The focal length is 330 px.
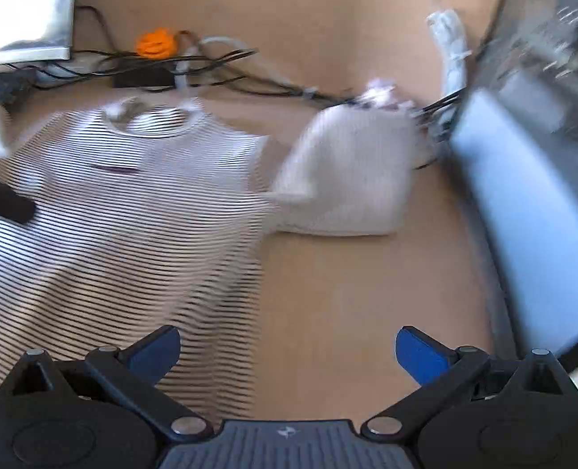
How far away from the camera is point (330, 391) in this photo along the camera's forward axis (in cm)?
19.0

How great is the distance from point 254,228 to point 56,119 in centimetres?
29.3

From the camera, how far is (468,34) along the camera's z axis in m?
0.351

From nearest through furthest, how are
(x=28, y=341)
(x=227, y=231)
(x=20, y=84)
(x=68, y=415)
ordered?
(x=68, y=415) → (x=28, y=341) → (x=227, y=231) → (x=20, y=84)

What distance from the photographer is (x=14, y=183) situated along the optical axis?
0.249m

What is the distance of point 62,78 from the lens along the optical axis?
395 millimetres

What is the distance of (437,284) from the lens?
265 mm

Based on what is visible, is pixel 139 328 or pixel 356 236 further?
pixel 356 236

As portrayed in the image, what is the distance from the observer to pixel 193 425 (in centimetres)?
5.4

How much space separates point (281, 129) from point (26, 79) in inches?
15.26

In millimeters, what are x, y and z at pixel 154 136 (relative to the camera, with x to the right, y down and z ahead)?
(-139, -103, 316)

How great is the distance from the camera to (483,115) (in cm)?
31.3

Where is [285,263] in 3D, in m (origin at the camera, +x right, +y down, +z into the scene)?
(-0.002, 0.022, 0.251)

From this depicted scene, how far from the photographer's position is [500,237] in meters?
0.254

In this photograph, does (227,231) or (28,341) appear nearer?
(28,341)

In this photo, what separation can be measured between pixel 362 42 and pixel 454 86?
142mm

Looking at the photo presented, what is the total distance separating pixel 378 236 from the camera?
292mm

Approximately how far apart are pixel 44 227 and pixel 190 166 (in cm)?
14.4

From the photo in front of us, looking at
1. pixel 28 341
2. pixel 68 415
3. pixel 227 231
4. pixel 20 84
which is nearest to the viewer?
pixel 68 415

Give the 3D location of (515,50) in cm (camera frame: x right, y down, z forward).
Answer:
(27.1, -22.4, 28.4)

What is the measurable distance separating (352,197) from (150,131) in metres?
0.218

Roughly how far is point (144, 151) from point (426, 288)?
291mm

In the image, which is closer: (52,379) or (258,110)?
(52,379)
